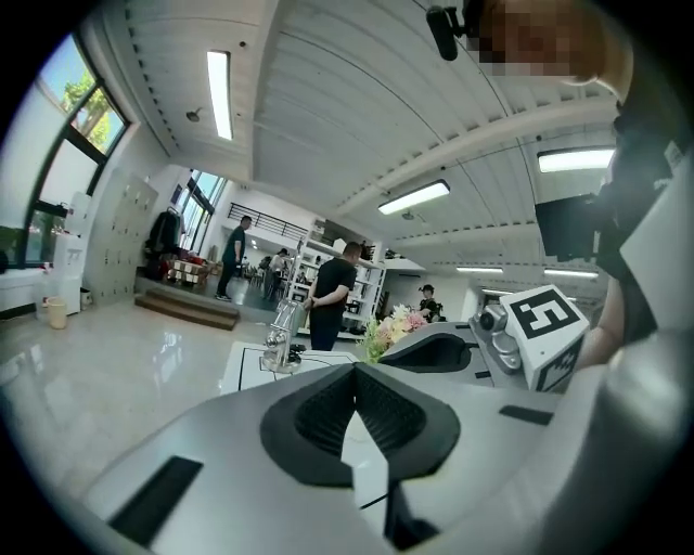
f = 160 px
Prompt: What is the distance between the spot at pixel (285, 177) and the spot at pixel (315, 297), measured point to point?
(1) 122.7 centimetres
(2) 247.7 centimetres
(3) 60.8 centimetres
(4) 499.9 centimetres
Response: 2

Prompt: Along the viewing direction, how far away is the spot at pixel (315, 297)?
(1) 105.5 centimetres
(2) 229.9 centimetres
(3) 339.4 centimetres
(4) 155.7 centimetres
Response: 4

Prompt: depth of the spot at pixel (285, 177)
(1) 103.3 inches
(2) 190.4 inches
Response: 1

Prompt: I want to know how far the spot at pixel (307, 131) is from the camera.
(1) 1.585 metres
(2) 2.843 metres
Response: 1

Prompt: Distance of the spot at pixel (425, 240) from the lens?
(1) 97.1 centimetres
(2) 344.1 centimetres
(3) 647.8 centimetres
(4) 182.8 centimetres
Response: 2

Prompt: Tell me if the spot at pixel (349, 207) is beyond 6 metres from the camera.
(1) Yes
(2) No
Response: 2

